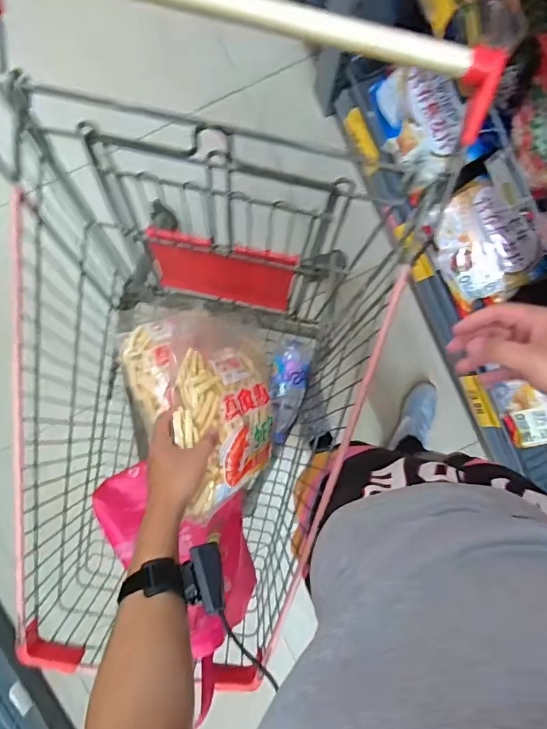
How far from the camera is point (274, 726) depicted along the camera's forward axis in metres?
0.230

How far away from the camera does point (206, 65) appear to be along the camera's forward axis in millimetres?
1364

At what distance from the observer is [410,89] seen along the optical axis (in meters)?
1.092

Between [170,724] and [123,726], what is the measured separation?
1.57 inches

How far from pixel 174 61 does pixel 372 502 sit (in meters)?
1.296

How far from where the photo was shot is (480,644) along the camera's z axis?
251 mm

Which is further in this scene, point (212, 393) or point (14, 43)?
point (14, 43)

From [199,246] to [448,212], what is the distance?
71.3 centimetres

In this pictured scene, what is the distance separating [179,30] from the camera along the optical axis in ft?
4.233

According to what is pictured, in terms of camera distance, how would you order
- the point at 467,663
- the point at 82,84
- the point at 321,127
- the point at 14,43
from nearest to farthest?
the point at 467,663
the point at 14,43
the point at 82,84
the point at 321,127

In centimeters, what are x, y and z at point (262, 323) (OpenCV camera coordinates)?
(-2.2, -8.3, 101.4)

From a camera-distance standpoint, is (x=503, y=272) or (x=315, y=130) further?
(x=315, y=130)

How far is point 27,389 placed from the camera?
2.047ft

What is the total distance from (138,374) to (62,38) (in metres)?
0.870

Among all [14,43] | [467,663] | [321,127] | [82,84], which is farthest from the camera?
[321,127]

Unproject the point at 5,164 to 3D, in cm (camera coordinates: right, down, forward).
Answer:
(-29.1, -21.6, 54.3)

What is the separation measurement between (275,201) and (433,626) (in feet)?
1.551

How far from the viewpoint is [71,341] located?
2.426 ft

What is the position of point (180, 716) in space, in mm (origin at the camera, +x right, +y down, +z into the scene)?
(-79, 299, 395)

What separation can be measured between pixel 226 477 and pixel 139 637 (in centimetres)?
23.9

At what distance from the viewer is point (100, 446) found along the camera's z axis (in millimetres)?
921

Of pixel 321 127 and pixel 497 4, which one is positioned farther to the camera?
pixel 321 127

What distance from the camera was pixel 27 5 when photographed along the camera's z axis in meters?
1.101
